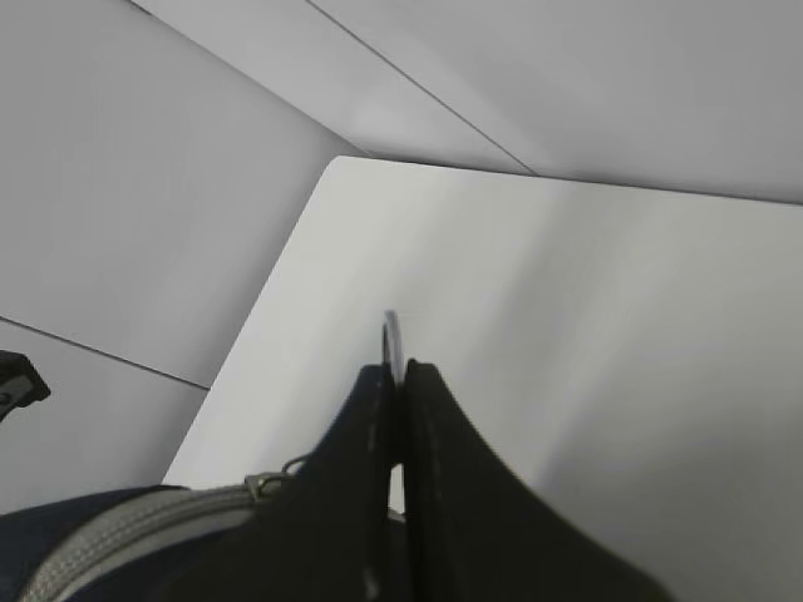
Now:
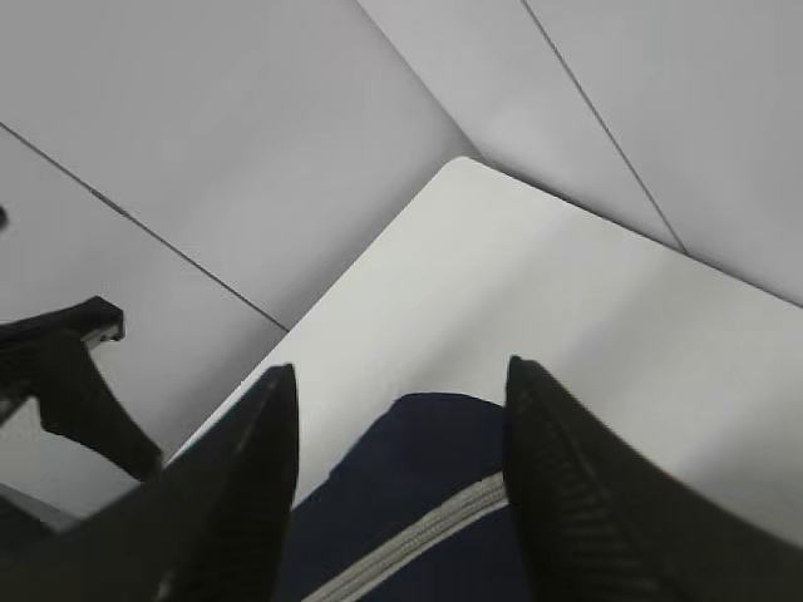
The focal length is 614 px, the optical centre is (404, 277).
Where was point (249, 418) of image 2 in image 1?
on the gripper
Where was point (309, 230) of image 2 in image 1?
[203, 276]
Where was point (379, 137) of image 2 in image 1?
[247, 159]
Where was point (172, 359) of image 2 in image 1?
[95, 454]
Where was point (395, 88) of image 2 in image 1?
[247, 104]
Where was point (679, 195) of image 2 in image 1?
[486, 105]
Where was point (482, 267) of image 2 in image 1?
[365, 261]
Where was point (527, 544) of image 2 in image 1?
on the gripper
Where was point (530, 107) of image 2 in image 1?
[335, 67]
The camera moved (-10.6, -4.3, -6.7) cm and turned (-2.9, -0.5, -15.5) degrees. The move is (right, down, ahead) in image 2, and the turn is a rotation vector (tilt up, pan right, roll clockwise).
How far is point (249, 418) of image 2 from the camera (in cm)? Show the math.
Match in image 1: it moves with the camera, so can't triangulate
Depth ≈ 9.4 cm
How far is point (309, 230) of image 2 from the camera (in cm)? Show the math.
Match in image 1: (203, 276)
Lens distortion: small
Without the rotation = (203, 276) rotated by (2.9, 0.5, 15.5) degrees = (220, 192)
Disparity in x = 220 - 309 = -89 px
Pixels from centre = 220 - 404 = -184 px
Depth = (focal length · move right - pixels from centre · move ahead) / disparity = (614 · (-10.6) - (-184) · (-6.7)) / (-89) = (-6508.4 - 1232.8) / (-89) = -7741.2 / (-89) = 87.0 cm
